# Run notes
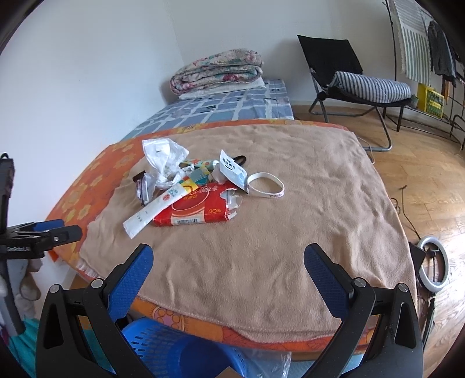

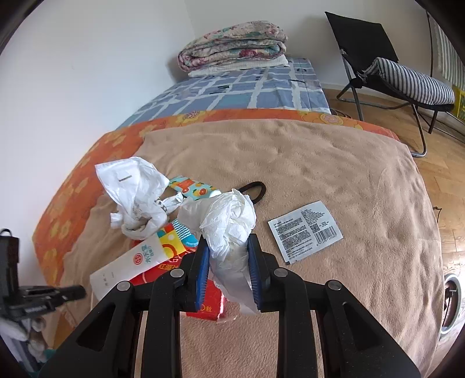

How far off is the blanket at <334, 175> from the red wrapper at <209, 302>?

24 cm.

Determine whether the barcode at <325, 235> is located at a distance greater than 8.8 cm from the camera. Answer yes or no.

Yes.

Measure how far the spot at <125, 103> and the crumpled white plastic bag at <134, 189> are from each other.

93 cm.

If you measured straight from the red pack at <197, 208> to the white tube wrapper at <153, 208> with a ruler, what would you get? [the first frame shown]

8 cm.

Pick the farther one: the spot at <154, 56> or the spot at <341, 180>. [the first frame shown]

The spot at <154, 56>.

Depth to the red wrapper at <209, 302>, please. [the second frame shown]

15 cm.

